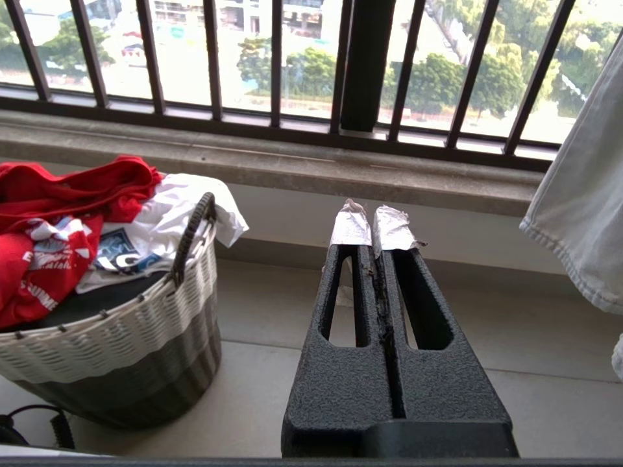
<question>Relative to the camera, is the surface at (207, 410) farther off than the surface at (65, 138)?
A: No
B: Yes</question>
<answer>A</answer>
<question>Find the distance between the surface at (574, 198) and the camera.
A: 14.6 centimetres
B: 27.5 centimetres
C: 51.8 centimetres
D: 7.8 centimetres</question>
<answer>C</answer>
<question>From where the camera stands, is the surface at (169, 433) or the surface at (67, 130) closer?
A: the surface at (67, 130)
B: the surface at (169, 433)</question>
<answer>B</answer>
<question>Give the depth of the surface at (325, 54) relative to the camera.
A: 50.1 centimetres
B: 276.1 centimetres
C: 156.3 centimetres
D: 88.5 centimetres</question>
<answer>D</answer>
